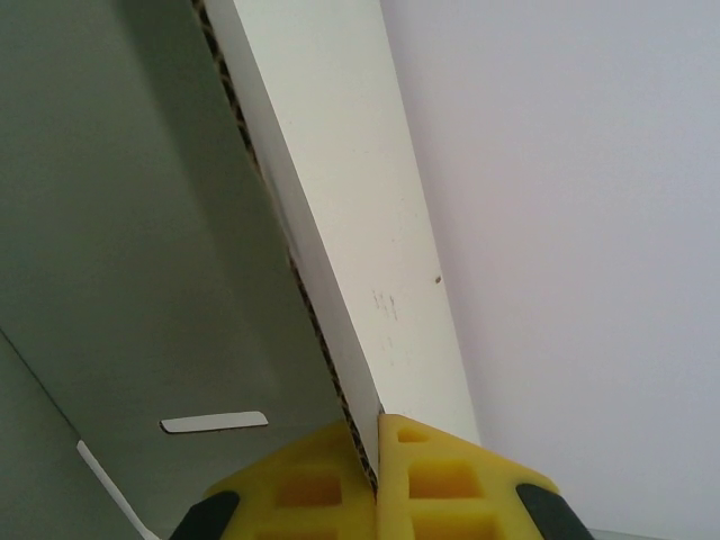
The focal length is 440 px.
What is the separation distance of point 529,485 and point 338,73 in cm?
31.2

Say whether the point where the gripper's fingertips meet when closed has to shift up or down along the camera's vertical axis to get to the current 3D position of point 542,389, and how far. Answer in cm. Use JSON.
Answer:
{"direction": "down", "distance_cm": 8.9}

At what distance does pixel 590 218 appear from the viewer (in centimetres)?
37.9

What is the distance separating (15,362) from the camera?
0.358 feet

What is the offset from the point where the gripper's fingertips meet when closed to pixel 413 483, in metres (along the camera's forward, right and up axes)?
(-0.023, 0.007, 0.001)

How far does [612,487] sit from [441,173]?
370mm

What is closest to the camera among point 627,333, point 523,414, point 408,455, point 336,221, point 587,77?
point 408,455

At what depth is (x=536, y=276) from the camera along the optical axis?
41.5 cm

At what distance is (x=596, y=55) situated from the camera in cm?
33.8

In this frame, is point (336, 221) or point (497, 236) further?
point (497, 236)

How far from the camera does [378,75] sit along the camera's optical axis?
379mm

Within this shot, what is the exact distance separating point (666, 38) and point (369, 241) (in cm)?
26.2

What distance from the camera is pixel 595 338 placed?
410 millimetres

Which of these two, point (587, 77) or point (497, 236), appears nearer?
point (587, 77)

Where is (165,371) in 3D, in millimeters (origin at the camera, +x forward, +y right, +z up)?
(103, -46, -24)

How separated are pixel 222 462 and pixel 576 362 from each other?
1.312 feet

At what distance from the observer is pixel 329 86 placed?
30.6 cm

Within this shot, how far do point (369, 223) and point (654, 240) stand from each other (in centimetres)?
23.9

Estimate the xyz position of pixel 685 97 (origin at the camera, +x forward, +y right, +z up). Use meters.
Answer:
(0.323, 0.240, 0.128)

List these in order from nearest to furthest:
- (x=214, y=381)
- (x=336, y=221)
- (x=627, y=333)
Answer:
(x=214, y=381) < (x=336, y=221) < (x=627, y=333)

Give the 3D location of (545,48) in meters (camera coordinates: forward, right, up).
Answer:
(0.351, 0.147, 0.178)

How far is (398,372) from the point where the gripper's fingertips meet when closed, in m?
0.268

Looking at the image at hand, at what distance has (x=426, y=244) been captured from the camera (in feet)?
1.452

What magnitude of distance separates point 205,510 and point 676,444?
1.606 ft

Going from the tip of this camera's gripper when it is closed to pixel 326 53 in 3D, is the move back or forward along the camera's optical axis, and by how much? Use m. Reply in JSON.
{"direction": "forward", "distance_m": 0.213}

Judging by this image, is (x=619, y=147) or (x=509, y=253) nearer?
(x=619, y=147)

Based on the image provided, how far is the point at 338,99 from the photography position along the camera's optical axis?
315 mm
